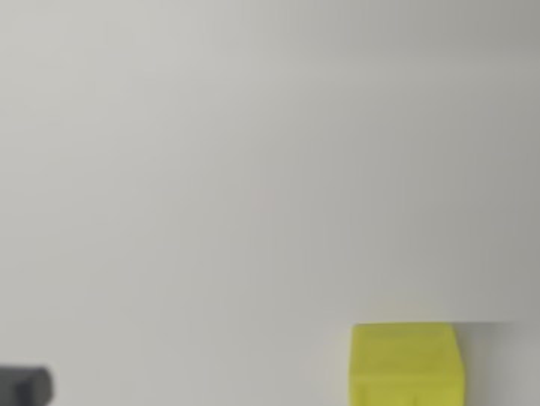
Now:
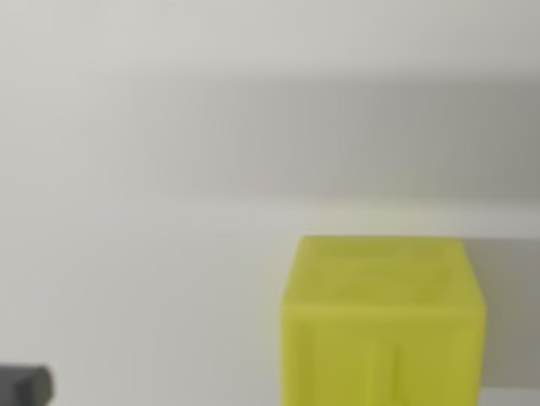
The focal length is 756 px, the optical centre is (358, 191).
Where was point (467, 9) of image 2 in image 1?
[449, 191]
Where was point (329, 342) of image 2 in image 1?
[377, 395]
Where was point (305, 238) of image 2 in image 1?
[356, 326]
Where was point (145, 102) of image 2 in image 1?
[258, 249]
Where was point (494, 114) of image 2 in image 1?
[468, 250]
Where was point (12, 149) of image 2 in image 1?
[177, 278]
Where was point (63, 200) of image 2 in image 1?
[207, 307]
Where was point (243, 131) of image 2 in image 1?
[316, 263]
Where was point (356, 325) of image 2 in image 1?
[392, 386]
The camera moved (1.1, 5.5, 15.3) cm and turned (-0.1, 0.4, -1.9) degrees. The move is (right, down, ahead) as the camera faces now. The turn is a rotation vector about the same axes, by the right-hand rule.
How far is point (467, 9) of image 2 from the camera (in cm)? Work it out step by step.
Match in image 1: (449, 191)
Lens distortion: small
Corrected for the turn = (449, 191) rotated by (0.1, -0.4, 1.9) degrees = (444, 193)
Disparity in y = 193 - 9 = 184 px
Pixels from centre = 193 - 191 = 2 px
Depth = (focal length * move down - pixels from centre * move ahead) / disparity = (756 * 5.5 - 2 * 15.3) / 184 = (4158 - 30.6) / 184 = 4127.4 / 184 = 22.4 cm
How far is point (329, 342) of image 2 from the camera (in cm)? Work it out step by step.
Match in image 1: (377, 395)
Lens distortion: small
Corrected for the turn = (377, 395) rotated by (0.1, -0.4, 1.9) degrees = (365, 394)
Disparity in y = 394 - 342 = 52 px
Pixels from centre = 394 - 191 = 203 px
Depth = (focal length * move down - pixels from centre * move ahead) / disparity = (756 * 5.5 - 203 * 15.3) / 52 = (4158 - 3105.9) / 52 = 1052.1 / 52 = 20.2 cm
